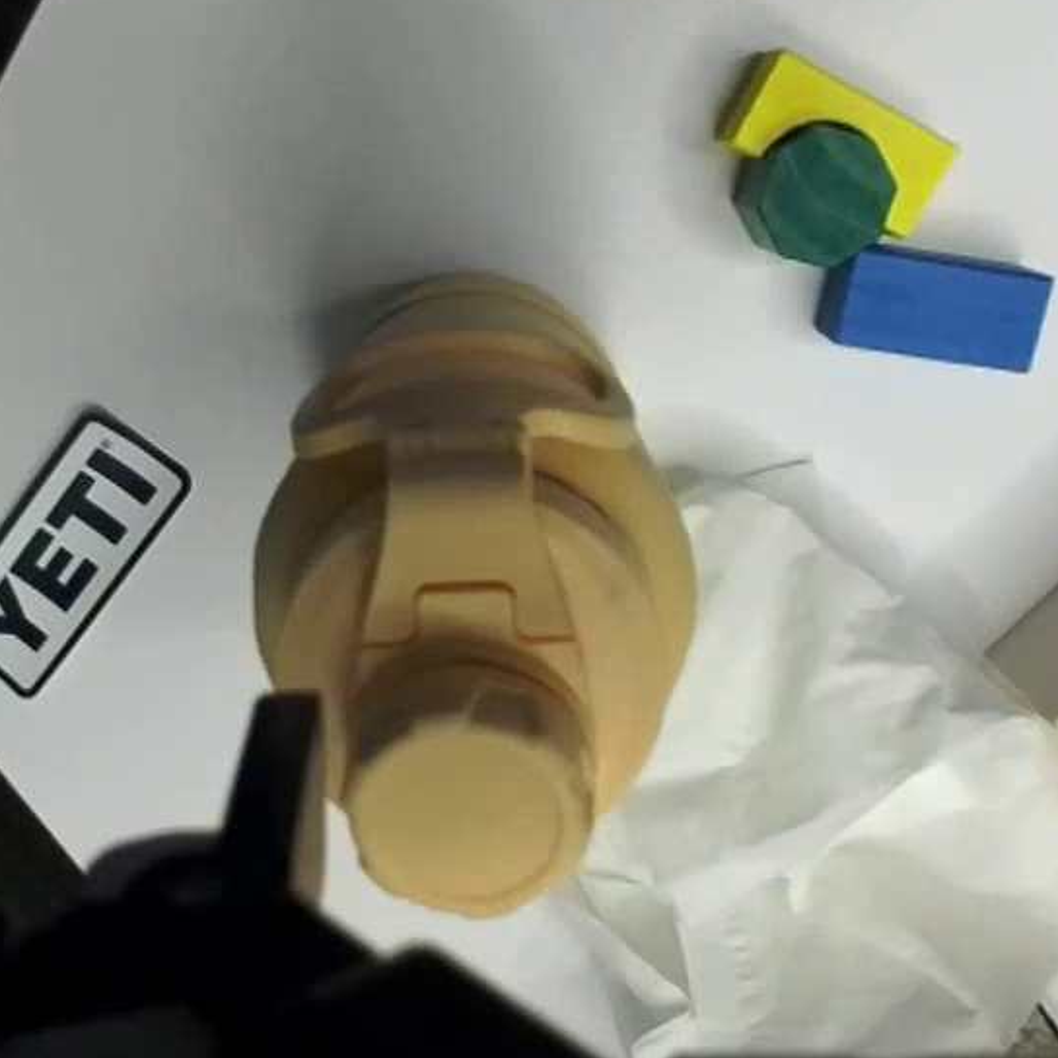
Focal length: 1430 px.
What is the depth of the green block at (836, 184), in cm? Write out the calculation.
Real span ≈ 4.2 cm
Edges: (753, 240), (882, 154)
Span in pixels = √((882 − 753)² + (240 − 154)²) = 155 px
Depth = focal length × real span / span in pixels = 1430 × 4.2 / 155 = 38.7 cm
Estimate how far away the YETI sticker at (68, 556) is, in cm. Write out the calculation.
Real span ≈ 4.2 cm
Edges: (12, 515), (114, 589)
Span in pixels = √((114 − 12)² + (589 − 515)²) = 126 px
Depth = focal length × real span / span in pixels = 1430 × 4.2 / 126 = 47.7 cm
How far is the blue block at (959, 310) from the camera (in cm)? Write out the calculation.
Real span ≈ 6.4 cm
Edges: (824, 287), (1041, 325)
Span in pixels = √((1041 − 824)² + (325 − 287)²) = 220 px
Depth = focal length × real span / span in pixels = 1430 × 6.4 / 220 = 41.6 cm
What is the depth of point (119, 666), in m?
0.500
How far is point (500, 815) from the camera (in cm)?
22.3
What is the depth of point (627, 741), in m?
0.257
